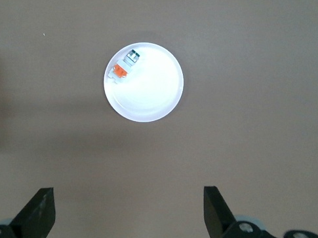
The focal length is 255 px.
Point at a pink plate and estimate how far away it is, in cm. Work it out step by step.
Position in the image: (154, 95)
Opposite edges: (107, 64), (179, 100)
Size in pixels = sqrt((179 - 107)**2 + (100 - 64)**2) = 80 px
True size ~ 18.5 cm
Distance from the camera = focal length * true size / size in pixels = 255 * 18.5 / 80 = 59.0 cm
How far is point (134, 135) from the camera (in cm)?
61.7
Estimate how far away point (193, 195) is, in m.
0.64
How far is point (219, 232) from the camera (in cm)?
11.8
